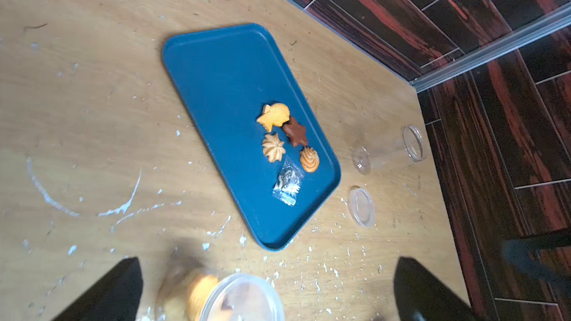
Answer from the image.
Hand placement for shoving the cookies toward the gripper: left or right side of it, from the camera's view?

Right.

When handing tools across in bottom-to-top image order, which of the packet at (287,186) or the cookies passes over first?

The packet.

Viewed upside down, would the cookies look higher in the photo than the packet at (287,186)?

No.

